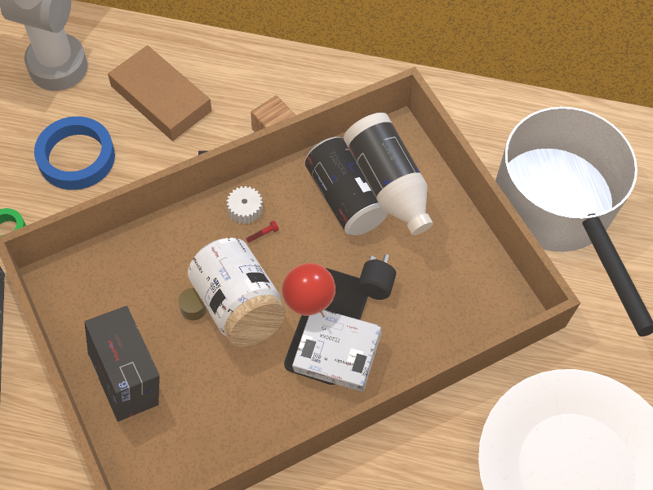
What's the depth to the box near (160, 92) (m)? ~1.35 metres.
What's the depth to the bolt near (264, 231) (m)? ~1.27 metres.
What's the depth to the cap near (191, 305) (m)? ~1.20 metres.
What's the depth to point (637, 92) (m)? ~1.48 metres.
